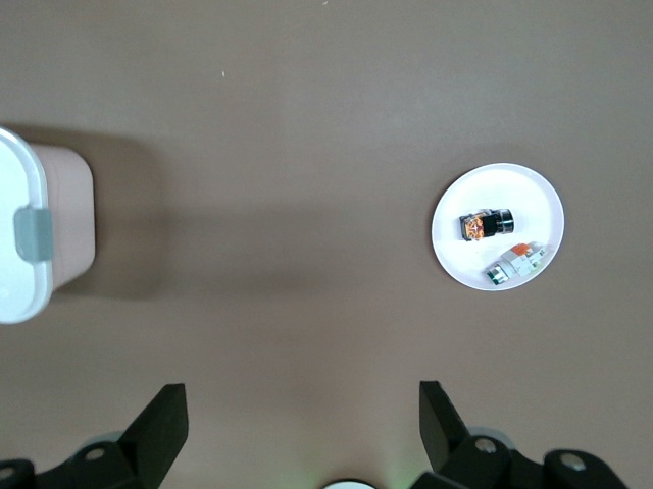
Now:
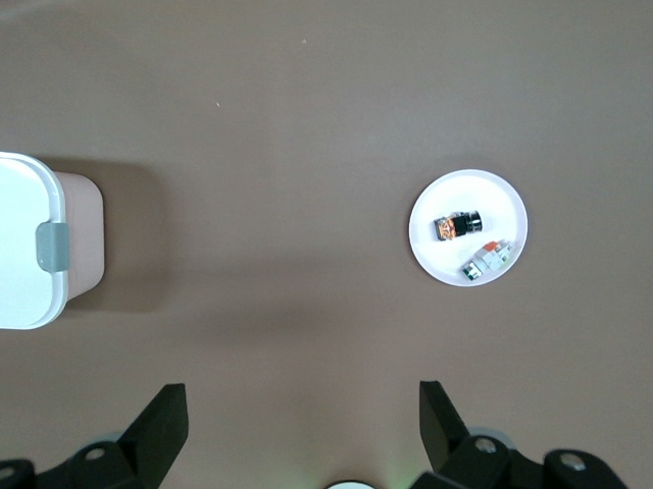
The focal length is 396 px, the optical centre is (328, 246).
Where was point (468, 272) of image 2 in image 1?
[493, 276]
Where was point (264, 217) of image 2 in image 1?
[272, 204]
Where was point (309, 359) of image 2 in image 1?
[314, 356]
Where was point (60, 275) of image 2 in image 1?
[43, 266]
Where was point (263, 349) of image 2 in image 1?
[266, 345]
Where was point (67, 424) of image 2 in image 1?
[59, 408]
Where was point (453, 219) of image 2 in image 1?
[482, 218]
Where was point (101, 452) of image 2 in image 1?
on the gripper
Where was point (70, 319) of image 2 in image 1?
[60, 304]
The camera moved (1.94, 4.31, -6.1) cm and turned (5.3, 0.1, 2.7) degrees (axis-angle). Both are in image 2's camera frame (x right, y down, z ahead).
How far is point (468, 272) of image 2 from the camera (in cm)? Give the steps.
Same point in image 1: (493, 276)
Lens distortion: small
With the camera's turn undone = (493, 276) rotated by (-5.3, -0.1, -2.7) degrees = (496, 305)
Parallax in y = 305 - 272 = 33 px
Pixels from centre = 305 - 246 = 59 px
Depth = (focal length × move down - pixels from centre × move ahead) / parallax = (396 × 4.31 - 59 × (-6.1)) / 33 = (1706.76 - (-359.9)) / 33 = 2066.66 / 33 = 62.6 cm
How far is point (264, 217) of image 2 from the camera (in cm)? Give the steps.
Same point in image 1: (272, 204)
Lens distortion: small
With the camera's turn undone = (272, 204) rotated by (-5.3, -0.1, -2.7) degrees = (271, 243)
Parallax in y = 243 - 217 = 26 px
Pixels from centre = 243 - 246 = -3 px
Depth = (focal length × move down - pixels from centre × move ahead) / parallax = (396 × 4.31 - (-3) × (-6.1)) / 26 = (1706.76 - 18.3) / 26 = 1688.46 / 26 = 64.9 cm
